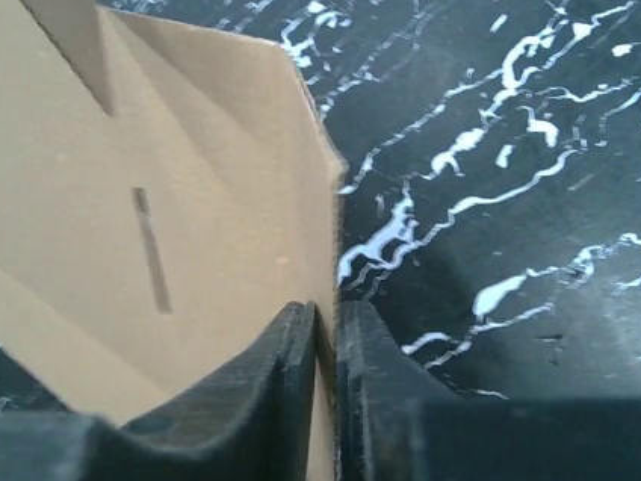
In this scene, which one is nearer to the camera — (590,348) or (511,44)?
(590,348)

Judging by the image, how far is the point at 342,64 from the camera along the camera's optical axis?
0.322 m

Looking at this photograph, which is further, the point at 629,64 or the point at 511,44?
the point at 511,44

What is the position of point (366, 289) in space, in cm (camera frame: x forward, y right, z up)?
(28.5, 2.2, -2.4)

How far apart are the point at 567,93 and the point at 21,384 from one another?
0.355m

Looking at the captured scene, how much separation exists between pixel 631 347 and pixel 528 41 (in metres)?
0.147

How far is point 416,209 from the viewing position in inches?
11.11

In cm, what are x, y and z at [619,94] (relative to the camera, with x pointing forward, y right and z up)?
(25.0, 13.0, 6.3)

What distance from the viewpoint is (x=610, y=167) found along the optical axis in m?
0.245

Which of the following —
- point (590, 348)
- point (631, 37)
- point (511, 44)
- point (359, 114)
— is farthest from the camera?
point (359, 114)

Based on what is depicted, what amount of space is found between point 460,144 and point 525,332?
9.3 cm

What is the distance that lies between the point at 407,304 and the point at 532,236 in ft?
0.210

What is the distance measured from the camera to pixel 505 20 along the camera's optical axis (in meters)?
0.284

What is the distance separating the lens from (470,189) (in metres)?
0.272

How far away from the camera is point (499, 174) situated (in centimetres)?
26.7

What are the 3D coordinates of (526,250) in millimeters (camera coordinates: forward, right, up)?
(253, 90, -4)

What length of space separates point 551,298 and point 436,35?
0.477 ft

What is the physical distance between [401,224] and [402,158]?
3.4 centimetres

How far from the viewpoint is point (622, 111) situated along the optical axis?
248mm

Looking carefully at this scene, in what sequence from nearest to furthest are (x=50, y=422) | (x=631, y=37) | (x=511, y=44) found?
(x=50, y=422) → (x=631, y=37) → (x=511, y=44)

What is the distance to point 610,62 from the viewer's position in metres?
0.255

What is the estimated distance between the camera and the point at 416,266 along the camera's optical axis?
27.5 cm

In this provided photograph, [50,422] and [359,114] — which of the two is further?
[359,114]
